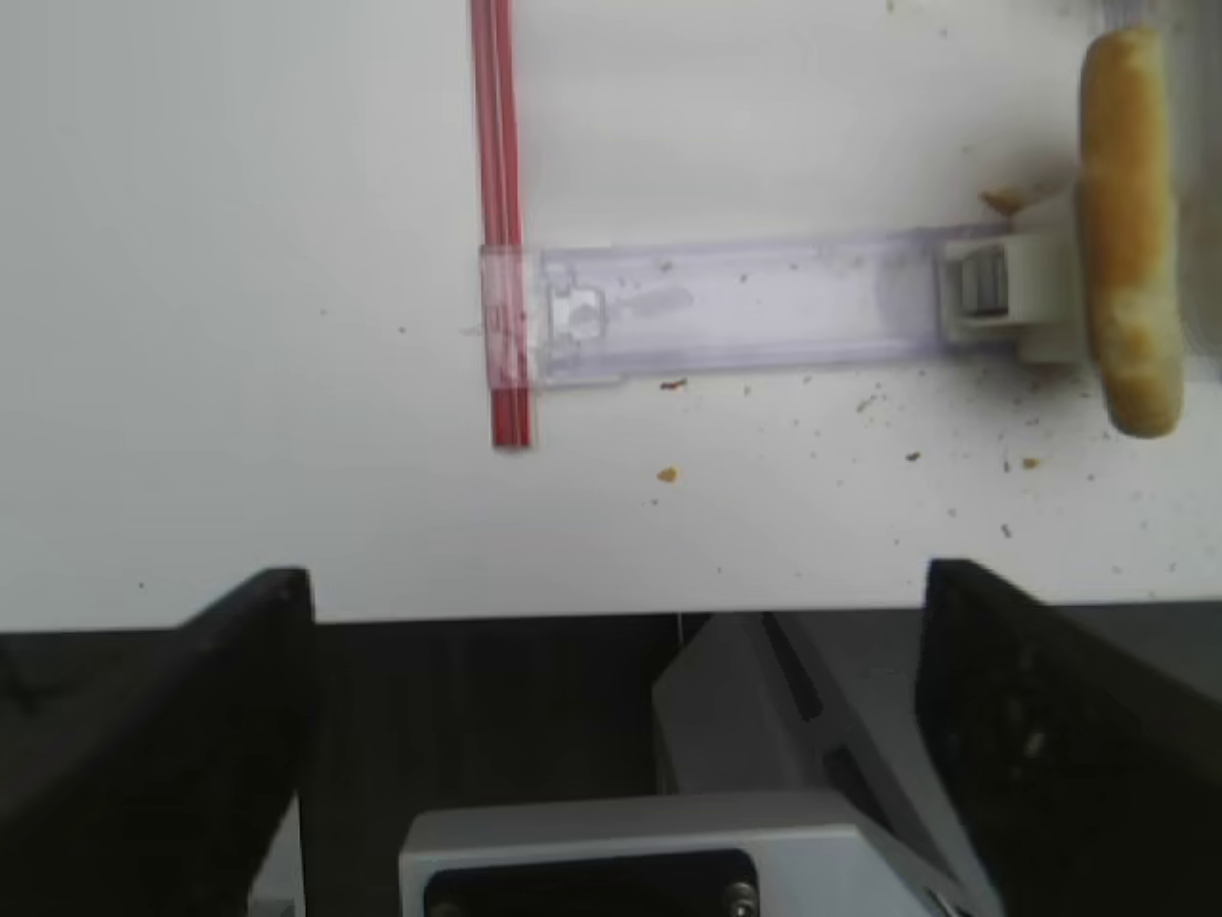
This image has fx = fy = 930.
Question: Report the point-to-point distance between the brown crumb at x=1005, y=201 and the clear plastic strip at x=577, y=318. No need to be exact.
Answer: 118 mm

